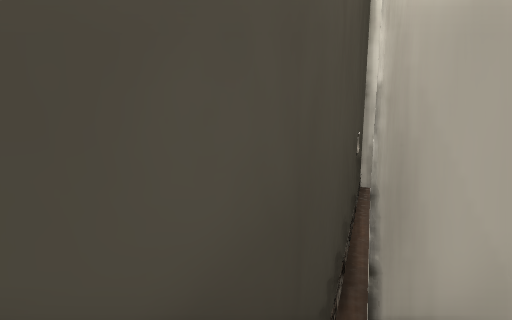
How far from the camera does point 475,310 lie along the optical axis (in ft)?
0.25

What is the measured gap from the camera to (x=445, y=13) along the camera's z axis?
0.13 m

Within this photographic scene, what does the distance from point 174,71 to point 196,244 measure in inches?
3.20

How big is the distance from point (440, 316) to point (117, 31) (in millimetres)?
132

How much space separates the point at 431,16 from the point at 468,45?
8.2 centimetres

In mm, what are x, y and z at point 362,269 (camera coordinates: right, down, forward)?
(451, 464, 1503)

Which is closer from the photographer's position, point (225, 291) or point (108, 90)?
point (108, 90)

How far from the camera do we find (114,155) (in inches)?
4.42

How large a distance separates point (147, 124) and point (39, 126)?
0.144 feet

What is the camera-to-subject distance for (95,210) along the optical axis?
0.347 feet

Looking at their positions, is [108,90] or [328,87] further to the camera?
[328,87]

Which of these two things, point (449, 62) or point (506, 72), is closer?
point (506, 72)

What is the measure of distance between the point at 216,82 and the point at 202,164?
43 millimetres

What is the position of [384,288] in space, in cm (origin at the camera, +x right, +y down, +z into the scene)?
(13.9, 13.9, 38.4)

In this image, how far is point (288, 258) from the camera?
38.1 centimetres

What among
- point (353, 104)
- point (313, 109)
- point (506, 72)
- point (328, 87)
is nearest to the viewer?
point (506, 72)

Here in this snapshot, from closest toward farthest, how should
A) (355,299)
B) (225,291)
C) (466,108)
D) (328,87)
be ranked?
(466,108), (225,291), (328,87), (355,299)

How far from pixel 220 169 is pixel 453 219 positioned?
0.394 ft

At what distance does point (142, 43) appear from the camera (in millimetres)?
122

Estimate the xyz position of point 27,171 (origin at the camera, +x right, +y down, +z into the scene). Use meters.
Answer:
(-0.054, 0.003, 0.084)

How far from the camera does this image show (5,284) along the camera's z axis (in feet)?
0.26

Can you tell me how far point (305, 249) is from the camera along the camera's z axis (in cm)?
48.7

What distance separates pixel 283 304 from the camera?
0.37 meters
